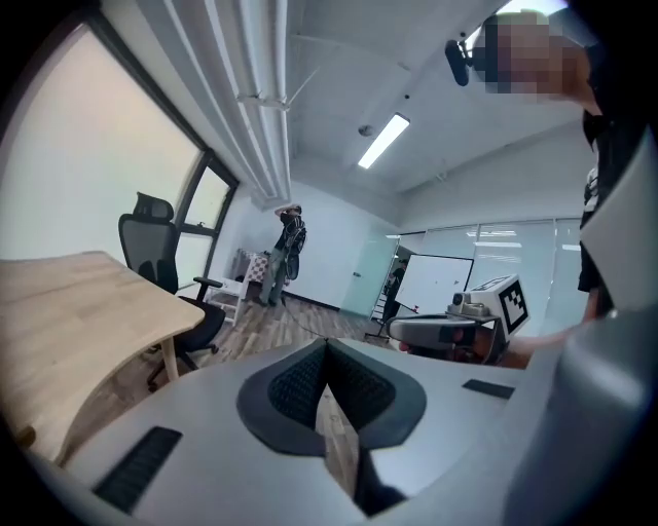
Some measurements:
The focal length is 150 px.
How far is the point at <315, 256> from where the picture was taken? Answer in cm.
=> 353.8 cm or so.
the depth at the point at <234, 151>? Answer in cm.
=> Looks like 130.6 cm.
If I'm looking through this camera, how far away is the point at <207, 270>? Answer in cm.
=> Somewhere near 217.7 cm.
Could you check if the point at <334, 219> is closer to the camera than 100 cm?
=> No.
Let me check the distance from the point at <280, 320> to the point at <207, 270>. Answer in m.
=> It comes to 1.452 m.
